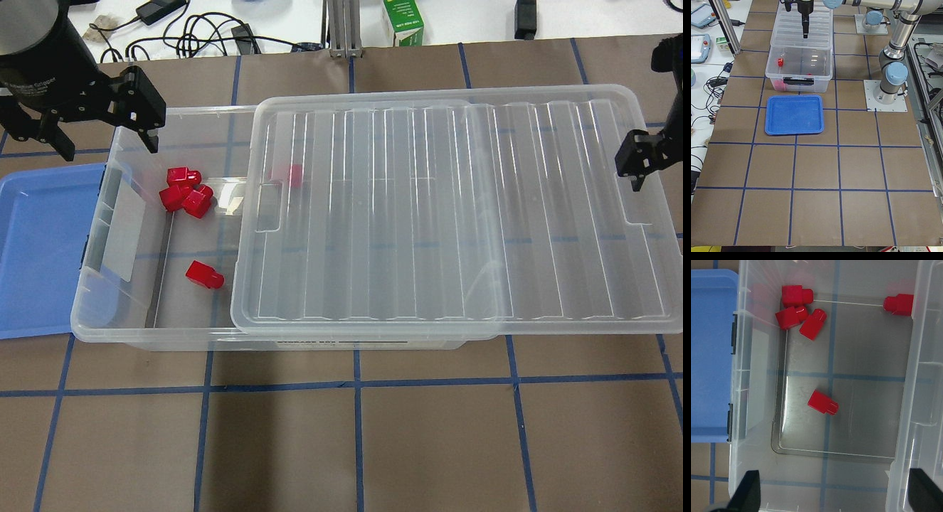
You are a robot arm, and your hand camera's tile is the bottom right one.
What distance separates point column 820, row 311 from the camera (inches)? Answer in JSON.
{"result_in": 17.8}

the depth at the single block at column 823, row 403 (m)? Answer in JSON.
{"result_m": 0.458}

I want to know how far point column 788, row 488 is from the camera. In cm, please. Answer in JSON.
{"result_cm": 51.7}

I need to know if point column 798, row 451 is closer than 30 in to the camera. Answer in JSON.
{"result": true}

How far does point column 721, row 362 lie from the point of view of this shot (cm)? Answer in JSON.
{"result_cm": 48.7}

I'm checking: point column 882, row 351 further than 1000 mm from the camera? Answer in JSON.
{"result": false}

